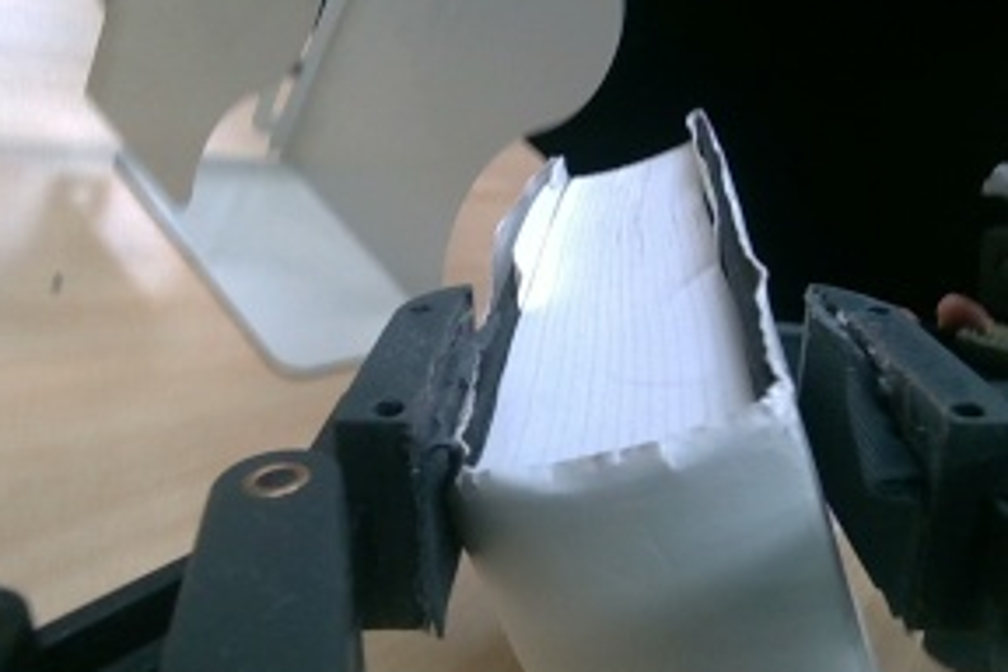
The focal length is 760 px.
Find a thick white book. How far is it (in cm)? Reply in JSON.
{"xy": [645, 523], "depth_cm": 7.4}
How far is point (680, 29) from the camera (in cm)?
121.3
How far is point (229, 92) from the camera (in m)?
0.250
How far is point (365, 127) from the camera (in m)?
0.345
